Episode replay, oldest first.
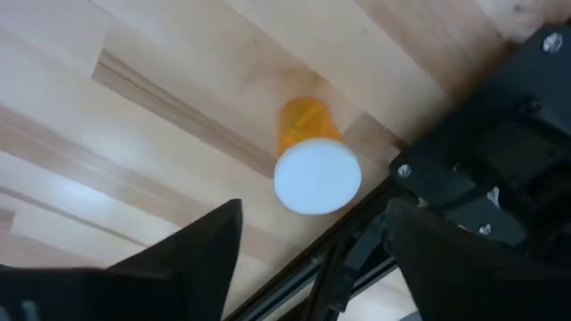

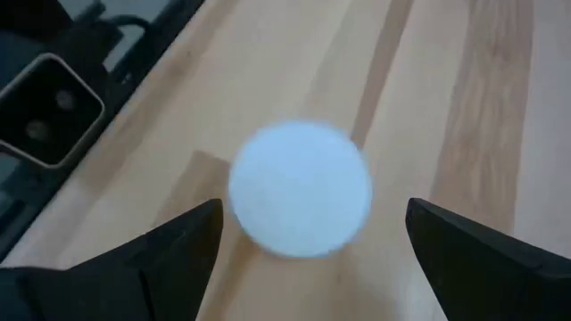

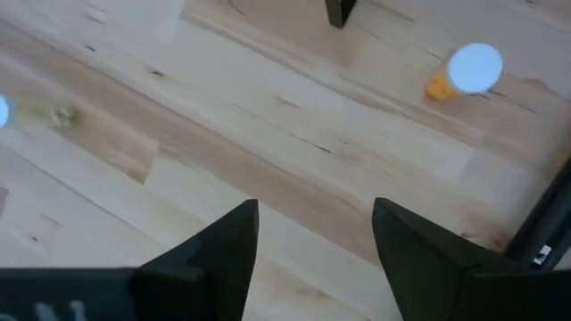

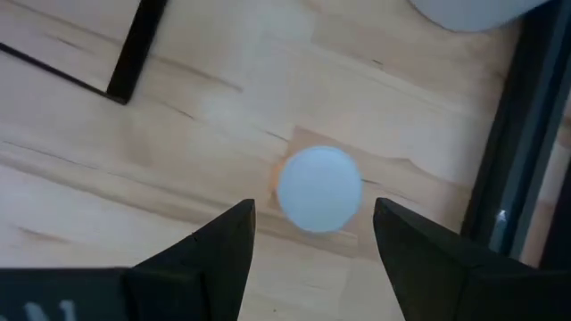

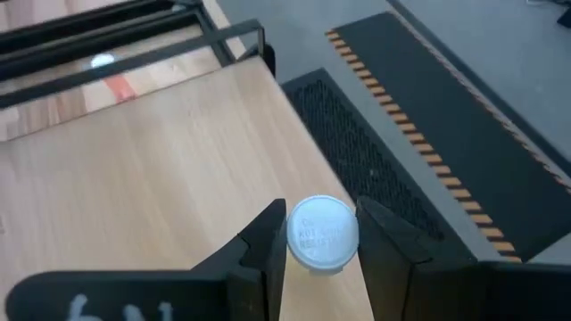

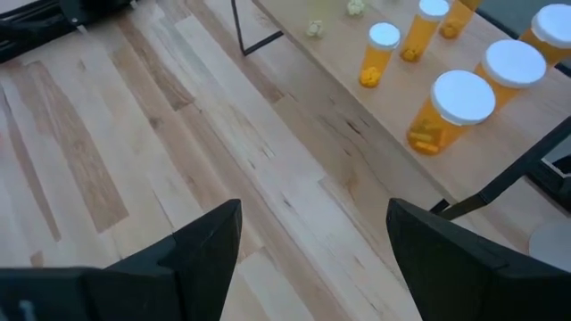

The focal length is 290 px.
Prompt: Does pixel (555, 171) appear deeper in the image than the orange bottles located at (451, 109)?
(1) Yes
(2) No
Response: 1

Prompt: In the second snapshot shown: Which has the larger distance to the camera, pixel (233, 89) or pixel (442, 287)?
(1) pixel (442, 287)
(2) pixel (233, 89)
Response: 2

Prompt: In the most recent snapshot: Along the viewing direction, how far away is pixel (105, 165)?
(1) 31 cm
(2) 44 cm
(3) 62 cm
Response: 2

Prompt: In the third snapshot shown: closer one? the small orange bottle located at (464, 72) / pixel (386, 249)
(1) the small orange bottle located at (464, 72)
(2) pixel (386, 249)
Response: 2

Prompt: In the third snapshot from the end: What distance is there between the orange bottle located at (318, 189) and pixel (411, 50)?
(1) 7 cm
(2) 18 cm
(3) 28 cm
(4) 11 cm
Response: 4

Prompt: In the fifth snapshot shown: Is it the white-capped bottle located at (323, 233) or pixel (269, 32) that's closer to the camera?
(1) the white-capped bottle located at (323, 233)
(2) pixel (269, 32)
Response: 1

